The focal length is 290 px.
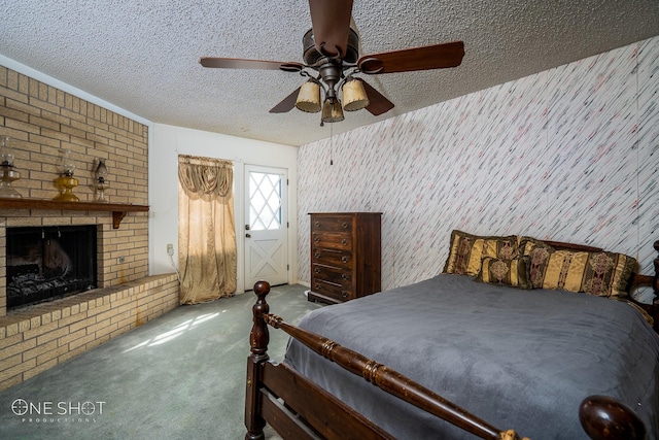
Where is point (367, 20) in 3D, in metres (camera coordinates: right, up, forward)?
(0.23, 1.23, 1.79)

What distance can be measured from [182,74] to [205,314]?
2.55 m

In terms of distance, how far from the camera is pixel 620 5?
66.1 inches

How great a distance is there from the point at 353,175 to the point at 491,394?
3360 millimetres

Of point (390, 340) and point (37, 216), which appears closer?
point (390, 340)

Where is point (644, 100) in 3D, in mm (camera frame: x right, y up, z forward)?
(2208, 839, 2043)

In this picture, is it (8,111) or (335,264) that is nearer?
(8,111)

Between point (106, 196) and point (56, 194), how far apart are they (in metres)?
0.50

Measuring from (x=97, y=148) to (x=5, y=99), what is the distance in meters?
0.81

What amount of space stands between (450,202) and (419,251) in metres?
0.65

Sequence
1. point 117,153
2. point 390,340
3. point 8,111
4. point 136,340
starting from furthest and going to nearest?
1. point 117,153
2. point 136,340
3. point 8,111
4. point 390,340

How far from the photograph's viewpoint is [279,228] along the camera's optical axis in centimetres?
485

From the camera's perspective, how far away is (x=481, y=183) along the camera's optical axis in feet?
9.29

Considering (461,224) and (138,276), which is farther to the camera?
(138,276)

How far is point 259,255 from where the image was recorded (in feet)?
15.1

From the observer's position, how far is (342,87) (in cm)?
148

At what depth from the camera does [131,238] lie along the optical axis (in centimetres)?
339

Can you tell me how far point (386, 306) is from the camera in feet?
5.52

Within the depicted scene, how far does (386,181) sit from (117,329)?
129 inches

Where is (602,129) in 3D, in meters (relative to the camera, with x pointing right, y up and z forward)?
(2.06, 0.68, 2.20)

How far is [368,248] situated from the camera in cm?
347

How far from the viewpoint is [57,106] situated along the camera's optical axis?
2588 millimetres

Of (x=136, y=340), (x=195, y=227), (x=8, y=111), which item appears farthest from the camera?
(x=195, y=227)
